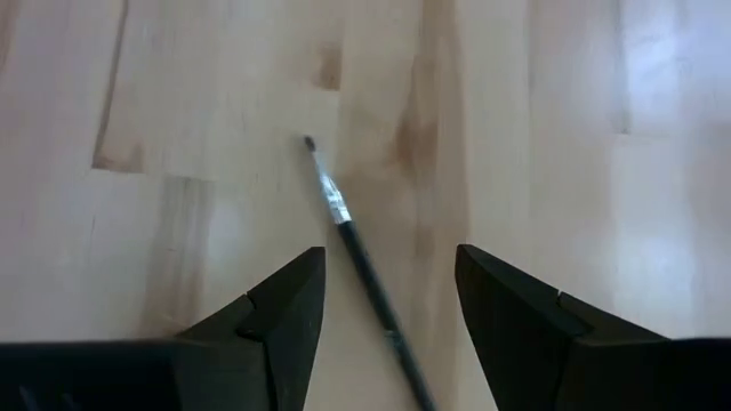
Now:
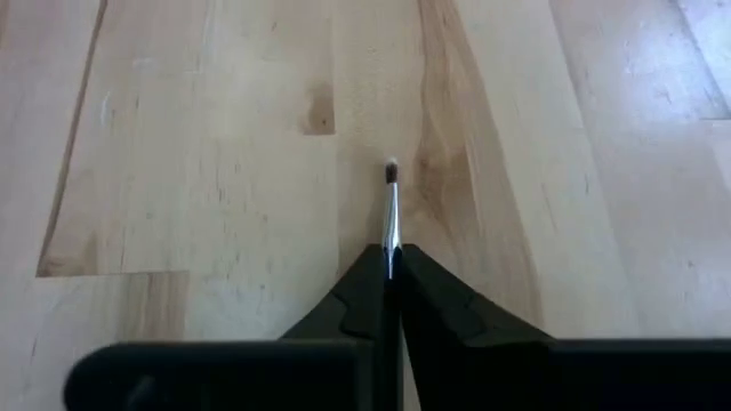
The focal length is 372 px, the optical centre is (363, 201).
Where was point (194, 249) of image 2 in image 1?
[221, 165]
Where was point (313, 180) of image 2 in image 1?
[319, 126]
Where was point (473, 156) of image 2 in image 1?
[442, 127]
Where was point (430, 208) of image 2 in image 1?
[403, 161]
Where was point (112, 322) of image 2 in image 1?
[153, 212]
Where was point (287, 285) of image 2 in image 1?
[290, 203]
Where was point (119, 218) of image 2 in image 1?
[160, 132]
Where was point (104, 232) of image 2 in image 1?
[148, 141]
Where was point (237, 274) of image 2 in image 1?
[253, 189]
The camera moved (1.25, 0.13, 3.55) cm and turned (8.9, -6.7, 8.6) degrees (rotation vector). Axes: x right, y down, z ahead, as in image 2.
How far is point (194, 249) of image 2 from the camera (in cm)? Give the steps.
Match in image 1: (221, 165)
Lens distortion: small
Corrected for the turn = (221, 165) rotated by (-8.9, 6.7, -8.6) degrees = (269, 241)
Disparity in x = 269 − 194 = 75 px
Pixels from centre = 269 − 363 = -94 px
Depth = (focal length × move right − pixels from centre × move ahead) ÷ disparity = (372 × 1.25 − (-94) × 3.55) ÷ 75 = (465 − (-333.7)) ÷ 75 = 798.7 ÷ 75 = 10.6 cm
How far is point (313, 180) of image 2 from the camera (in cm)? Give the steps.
Match in image 1: (319, 126)
Lens distortion: small
Corrected for the turn = (319, 126) rotated by (-8.9, 6.7, -8.6) degrees = (357, 189)
Disparity in x = 357 − 313 = 44 px
Pixels from centre = 357 − 363 = -6 px
Depth = (focal length × move right − pixels from centre × move ahead) ÷ disparity = (372 × 1.25 − (-6) × 3.55) ÷ 44 = (465 − (-21.3)) ÷ 44 = 486.3 ÷ 44 = 11.1 cm
